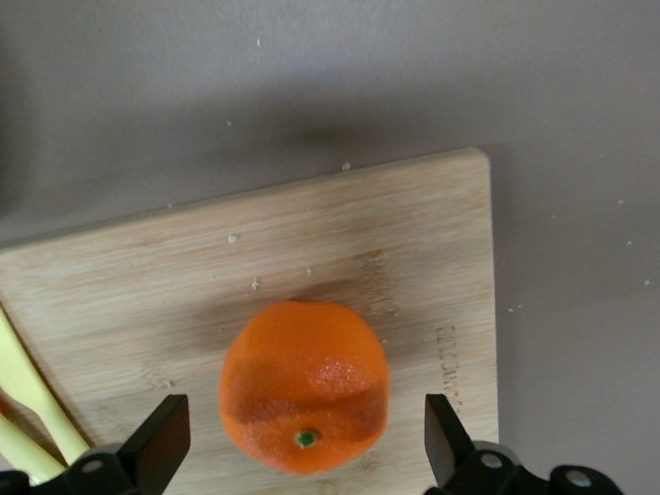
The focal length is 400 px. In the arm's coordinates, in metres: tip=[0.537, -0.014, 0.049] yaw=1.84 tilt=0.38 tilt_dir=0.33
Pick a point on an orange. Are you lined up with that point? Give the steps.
Orange: at (303, 396)
Going straight down, the gripper lands at: (308, 403)
Gap right in the picture ≈ -0.001 m
Gap up in the picture ≈ 0.016 m
Picture right, in the arm's axes = (cos(yaw), sin(yaw)) = (cos(1.84), sin(1.84)) = (-0.266, 0.964)
Picture up, in the arm's axes = (-sin(yaw), cos(yaw)) = (-0.964, -0.266)
Move = gap right · picture right + gap up · picture up = -0.001 · (-0.266, 0.964) + 0.016 · (-0.964, -0.266) = (-0.015, -0.005) m
Goal = tip + move = (0.537, -0.014) + (-0.015, -0.005) = (0.522, -0.019) m
Length of the move = √((-0.015)² + (-0.005)²) = 0.016 m
Lined up (within 0.02 m)? 0.016 < 0.02, so yes
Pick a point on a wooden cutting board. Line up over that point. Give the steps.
Wooden cutting board: at (129, 309)
Going straight down, the gripper lands at: (308, 403)
Gap right in the picture ≈ -0.086 m
Gap up in the picture ≈ 0.021 m
Picture right, in the arm's axes = (cos(yaw), sin(yaw)) = (cos(1.84), sin(1.84)) = (-0.266, 0.964)
Picture up, in the arm's axes = (-sin(yaw), cos(yaw)) = (-0.964, -0.266)
Move = gap right · picture right + gap up · picture up = -0.086 · (-0.266, 0.964) + 0.021 · (-0.964, -0.266) = (0.003, -0.088) m
Goal = tip + move = (0.537, -0.014) + (0.003, -0.088) = (0.540, -0.102) m
Length of the move = √(0.003² + (-0.088)²) = 0.088 m
Lined up already (within 0.02 m)? 0.088 ≥ 0.02, so no
